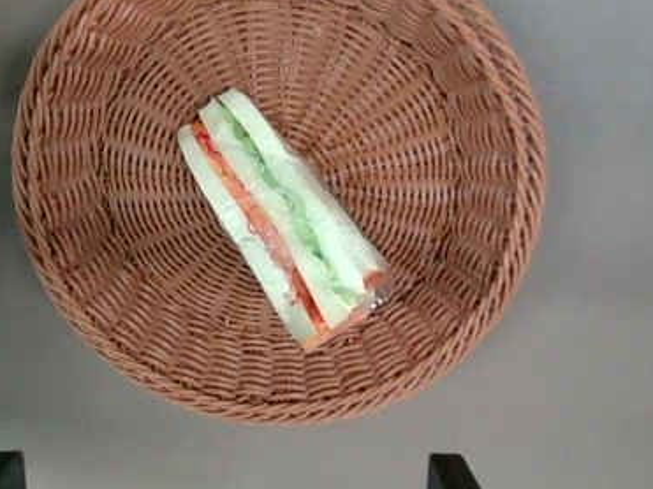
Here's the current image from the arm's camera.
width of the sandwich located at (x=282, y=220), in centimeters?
5.3cm
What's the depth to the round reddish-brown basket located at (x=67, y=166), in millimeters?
401mm
